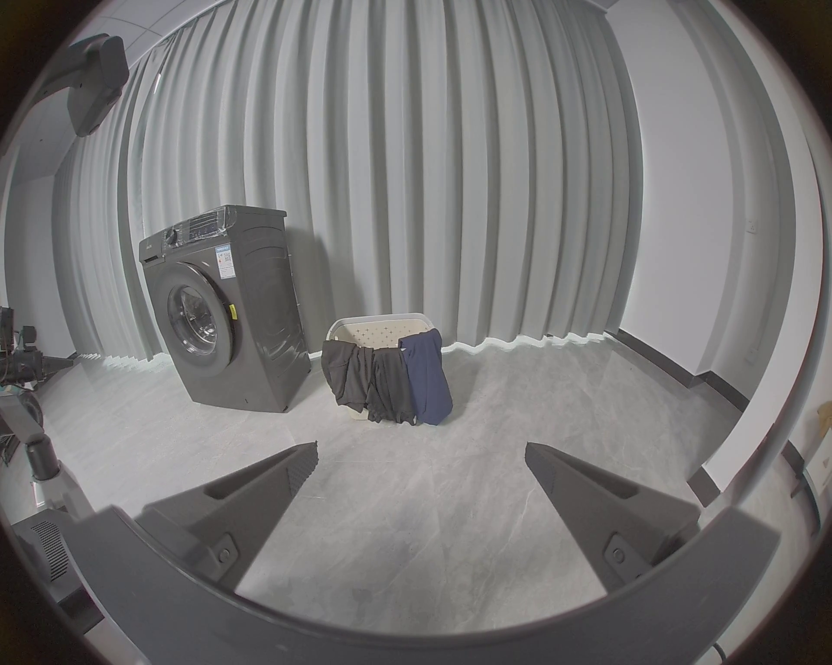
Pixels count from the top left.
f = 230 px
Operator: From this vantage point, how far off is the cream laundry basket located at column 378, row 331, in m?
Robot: 0.974 m
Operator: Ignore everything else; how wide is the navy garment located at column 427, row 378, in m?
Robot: 0.119 m
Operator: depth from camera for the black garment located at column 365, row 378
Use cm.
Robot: 72.2 cm
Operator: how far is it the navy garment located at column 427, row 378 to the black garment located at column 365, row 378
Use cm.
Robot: 20.6 cm
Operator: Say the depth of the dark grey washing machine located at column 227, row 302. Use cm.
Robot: 65.1 cm
